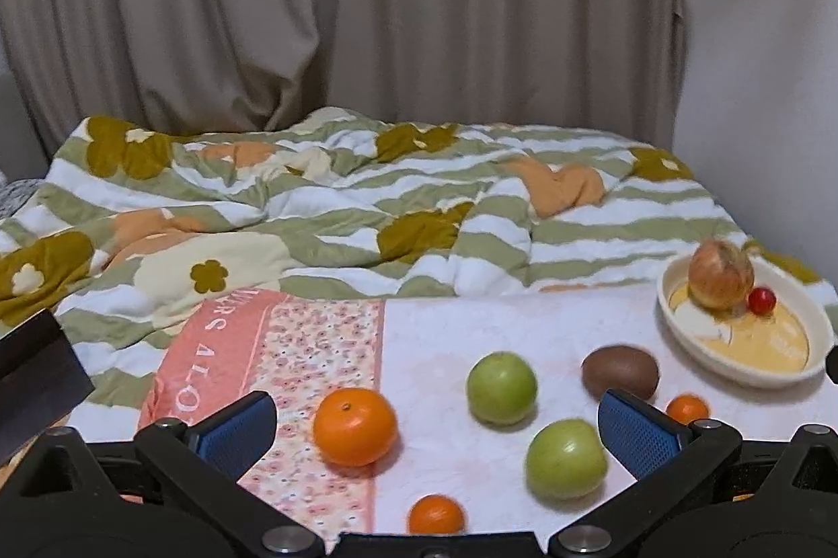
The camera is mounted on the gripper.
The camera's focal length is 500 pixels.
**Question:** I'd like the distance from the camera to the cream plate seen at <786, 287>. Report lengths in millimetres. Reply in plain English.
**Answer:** The estimated depth of the cream plate seen at <786, 287> from the camera is 459 mm.

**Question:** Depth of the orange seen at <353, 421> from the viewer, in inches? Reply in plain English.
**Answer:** The range from the camera to the orange seen at <353, 421> is 12.6 in.

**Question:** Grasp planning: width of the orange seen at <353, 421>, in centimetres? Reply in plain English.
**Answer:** The real width of the orange seen at <353, 421> is roughly 5.7 cm.

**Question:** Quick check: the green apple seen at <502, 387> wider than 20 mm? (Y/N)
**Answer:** Y

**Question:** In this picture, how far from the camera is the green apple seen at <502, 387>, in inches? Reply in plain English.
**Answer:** From the lens, the green apple seen at <502, 387> is about 13.7 in away.

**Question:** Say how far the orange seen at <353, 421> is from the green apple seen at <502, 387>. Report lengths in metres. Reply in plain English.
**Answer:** The distance from the orange seen at <353, 421> to the green apple seen at <502, 387> is 0.107 m.

